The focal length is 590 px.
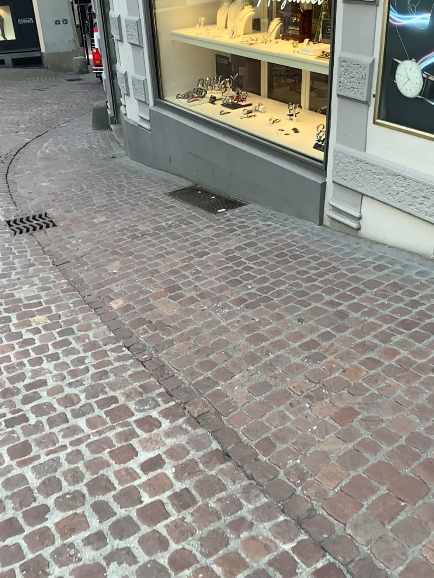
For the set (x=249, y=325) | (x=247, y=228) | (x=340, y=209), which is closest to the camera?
(x=249, y=325)

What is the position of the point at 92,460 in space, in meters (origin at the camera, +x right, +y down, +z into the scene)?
(-0.47, 0.65, 2.25)

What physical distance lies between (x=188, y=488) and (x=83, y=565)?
1.46 feet

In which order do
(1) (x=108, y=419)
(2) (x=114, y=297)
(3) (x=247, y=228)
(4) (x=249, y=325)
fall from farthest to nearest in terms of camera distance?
(3) (x=247, y=228), (2) (x=114, y=297), (4) (x=249, y=325), (1) (x=108, y=419)

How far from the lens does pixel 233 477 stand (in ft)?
7.04

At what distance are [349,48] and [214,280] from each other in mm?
1591

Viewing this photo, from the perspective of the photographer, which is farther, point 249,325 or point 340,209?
point 340,209

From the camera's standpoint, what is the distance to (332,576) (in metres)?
1.75

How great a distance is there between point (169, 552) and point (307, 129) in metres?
3.73

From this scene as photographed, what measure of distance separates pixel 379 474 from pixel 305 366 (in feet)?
2.31

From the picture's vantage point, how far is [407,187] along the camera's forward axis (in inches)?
136

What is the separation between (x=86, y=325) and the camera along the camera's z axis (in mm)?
3271

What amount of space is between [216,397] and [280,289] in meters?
0.99

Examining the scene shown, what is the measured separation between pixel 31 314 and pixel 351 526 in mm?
2238

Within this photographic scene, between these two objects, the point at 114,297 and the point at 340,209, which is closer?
the point at 114,297

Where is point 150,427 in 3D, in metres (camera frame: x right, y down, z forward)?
(-0.27, 0.57, 2.43)

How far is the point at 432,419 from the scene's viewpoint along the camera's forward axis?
7.37 ft

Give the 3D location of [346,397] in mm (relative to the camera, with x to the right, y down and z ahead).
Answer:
(532, 444, 2456)

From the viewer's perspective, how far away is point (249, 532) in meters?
1.91

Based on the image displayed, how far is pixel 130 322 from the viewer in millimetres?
3265

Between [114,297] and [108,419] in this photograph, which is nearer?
[108,419]

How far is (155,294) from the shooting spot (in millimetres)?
3535

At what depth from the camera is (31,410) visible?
2.55 meters
